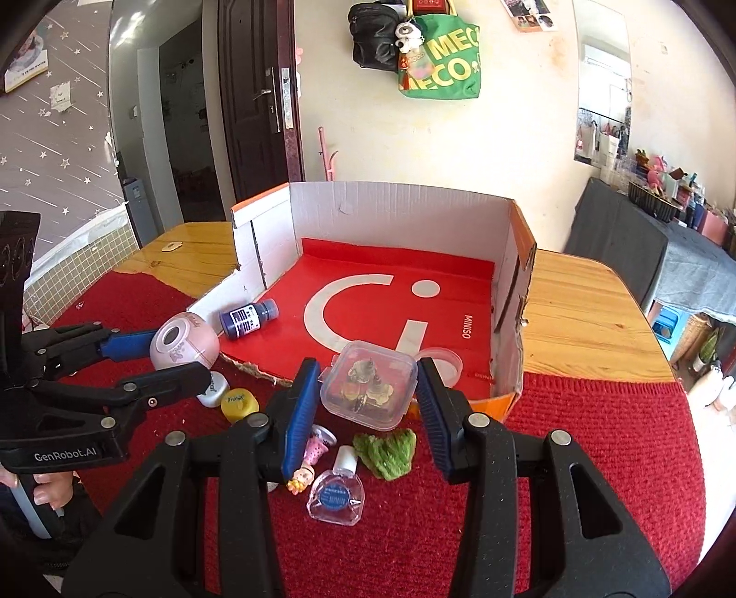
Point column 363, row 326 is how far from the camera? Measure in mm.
277 millimetres
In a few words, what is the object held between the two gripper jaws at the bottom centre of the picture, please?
A small clear plastic box
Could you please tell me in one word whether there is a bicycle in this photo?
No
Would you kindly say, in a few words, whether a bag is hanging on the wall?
Yes, there is one.
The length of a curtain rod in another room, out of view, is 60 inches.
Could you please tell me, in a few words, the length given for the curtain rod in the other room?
60 inches
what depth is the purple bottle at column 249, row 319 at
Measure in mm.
256 millimetres
